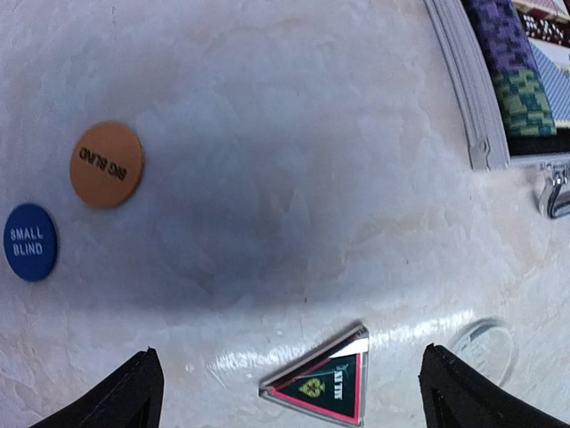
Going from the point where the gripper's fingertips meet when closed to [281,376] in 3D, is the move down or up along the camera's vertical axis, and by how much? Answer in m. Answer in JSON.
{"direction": "down", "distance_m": 0.039}

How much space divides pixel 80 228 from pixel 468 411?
19.5 centimetres

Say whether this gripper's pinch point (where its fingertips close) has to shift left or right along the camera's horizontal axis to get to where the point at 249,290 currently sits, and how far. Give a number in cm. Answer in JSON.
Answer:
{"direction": "left", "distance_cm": 2.0}

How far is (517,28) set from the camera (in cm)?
12.5

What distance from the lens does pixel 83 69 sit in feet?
0.504

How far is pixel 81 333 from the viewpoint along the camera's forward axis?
0.154 m

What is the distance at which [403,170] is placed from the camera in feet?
0.540

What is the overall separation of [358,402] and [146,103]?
0.694 feet

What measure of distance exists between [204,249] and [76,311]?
0.306 ft

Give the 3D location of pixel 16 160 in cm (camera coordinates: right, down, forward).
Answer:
(-17.7, -3.6, 15.1)

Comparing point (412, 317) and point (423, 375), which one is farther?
point (412, 317)

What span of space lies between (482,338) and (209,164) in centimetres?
19.9

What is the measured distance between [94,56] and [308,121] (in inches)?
5.53

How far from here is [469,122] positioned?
6.35 inches

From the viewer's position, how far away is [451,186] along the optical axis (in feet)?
0.546

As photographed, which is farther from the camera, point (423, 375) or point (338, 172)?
point (338, 172)

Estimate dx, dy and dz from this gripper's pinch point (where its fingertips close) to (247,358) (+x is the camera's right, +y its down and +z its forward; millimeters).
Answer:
(-22, 28, 65)

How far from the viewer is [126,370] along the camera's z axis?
0.076m

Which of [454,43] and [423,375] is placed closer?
[423,375]

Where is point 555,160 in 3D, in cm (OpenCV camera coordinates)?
(16.0, -3.2, 13.7)

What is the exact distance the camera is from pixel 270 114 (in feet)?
0.526

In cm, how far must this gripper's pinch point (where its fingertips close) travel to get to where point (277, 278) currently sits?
6.9

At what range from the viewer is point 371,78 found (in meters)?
0.164

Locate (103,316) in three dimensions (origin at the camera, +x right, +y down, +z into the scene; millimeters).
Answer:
(-106, 59, 155)

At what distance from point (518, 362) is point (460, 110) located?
0.609 ft
